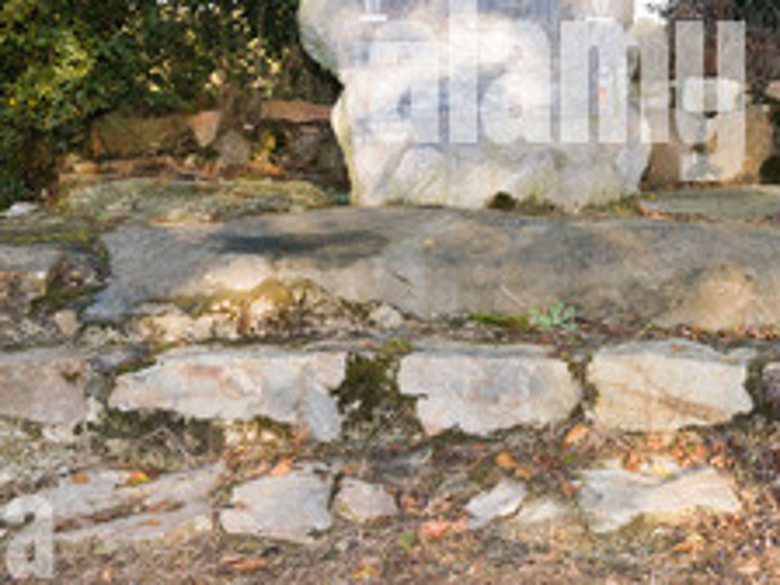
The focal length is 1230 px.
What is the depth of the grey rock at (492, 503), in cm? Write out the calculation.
Opposite edges: (466, 519), (527, 488)
Physical size: about 19.8 cm
Apparent size = sqrt((527 - 466)^2 + (519 - 488)^2) = 68 px
Distance = focal length * physical size / apparent size = 1230 * 19.8 / 68 = 358.1 cm
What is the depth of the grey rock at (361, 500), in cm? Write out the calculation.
Opposite edges: (332, 505), (398, 505)
Physical size: about 19.2 cm
Apparent size = 398 - 332 = 66 px
Distance = focal length * physical size / apparent size = 1230 * 19.2 / 66 = 357.8 cm
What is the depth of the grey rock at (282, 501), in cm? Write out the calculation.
Opposite edges: (217, 515), (333, 515)
Physical size: about 33.5 cm
Apparent size = 333 - 217 = 116 px
Distance = focal length * physical size / apparent size = 1230 * 33.5 / 116 = 355.2 cm
